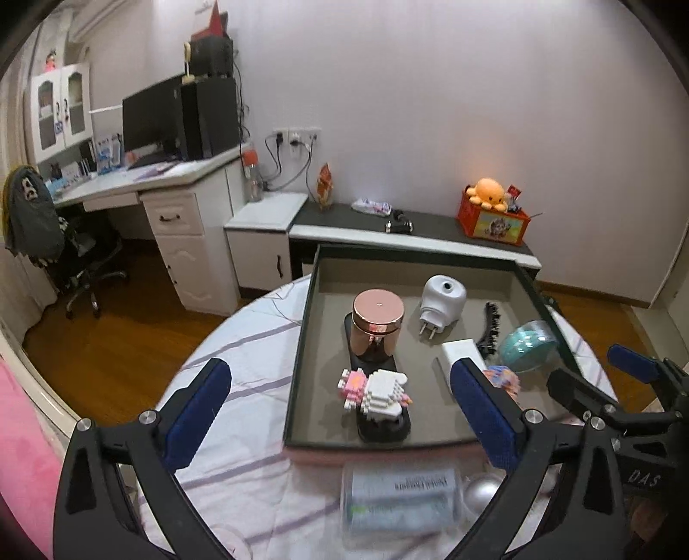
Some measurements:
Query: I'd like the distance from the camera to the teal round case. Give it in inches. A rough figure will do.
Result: 8 inches
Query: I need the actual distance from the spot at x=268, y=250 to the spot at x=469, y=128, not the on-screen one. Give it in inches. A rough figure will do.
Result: 45 inches
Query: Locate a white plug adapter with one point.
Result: x=441, y=301
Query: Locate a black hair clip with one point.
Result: x=490, y=329
